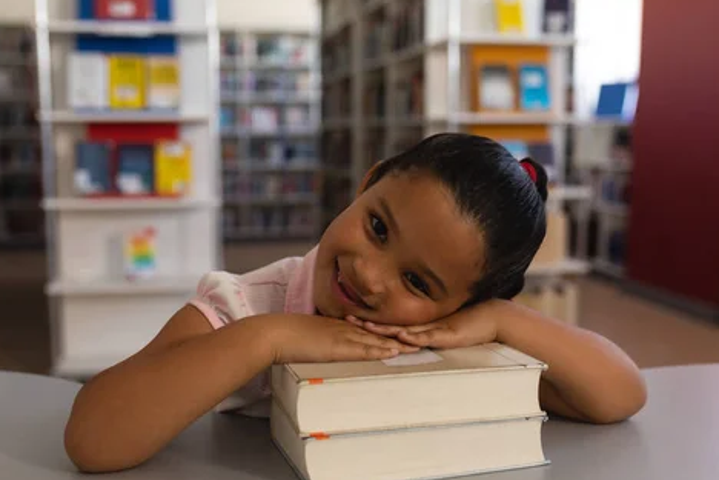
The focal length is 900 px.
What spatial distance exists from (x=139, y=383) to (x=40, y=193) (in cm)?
792

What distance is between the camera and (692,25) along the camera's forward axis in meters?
1.31

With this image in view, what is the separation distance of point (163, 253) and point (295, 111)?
5.60 metres

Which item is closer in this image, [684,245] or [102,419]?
[102,419]

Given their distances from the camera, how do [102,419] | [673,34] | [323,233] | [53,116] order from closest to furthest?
[102,419]
[323,233]
[673,34]
[53,116]

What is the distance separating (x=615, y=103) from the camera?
9.08 ft

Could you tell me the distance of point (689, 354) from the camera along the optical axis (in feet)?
11.5

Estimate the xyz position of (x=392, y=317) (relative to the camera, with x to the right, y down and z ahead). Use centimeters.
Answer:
(3, 6, 70)

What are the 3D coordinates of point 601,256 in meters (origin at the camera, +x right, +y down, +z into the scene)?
(1.69, 0.11, 6.29)

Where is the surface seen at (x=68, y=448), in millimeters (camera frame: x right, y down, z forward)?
(-214, 153, 656)

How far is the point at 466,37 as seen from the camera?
3672 millimetres

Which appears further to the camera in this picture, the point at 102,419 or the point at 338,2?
the point at 338,2

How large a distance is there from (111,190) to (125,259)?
265 mm

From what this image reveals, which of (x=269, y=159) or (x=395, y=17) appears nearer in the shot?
(x=395, y=17)

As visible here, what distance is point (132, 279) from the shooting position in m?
3.36

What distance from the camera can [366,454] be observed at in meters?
0.62

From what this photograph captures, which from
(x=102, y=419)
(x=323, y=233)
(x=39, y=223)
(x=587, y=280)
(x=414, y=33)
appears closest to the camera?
(x=102, y=419)

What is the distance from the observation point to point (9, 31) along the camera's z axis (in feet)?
26.3

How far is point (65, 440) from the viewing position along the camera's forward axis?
66 cm

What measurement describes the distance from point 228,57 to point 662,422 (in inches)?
326

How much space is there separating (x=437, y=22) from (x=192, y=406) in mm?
3411

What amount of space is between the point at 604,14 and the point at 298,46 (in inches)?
304

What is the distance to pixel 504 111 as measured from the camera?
381 centimetres
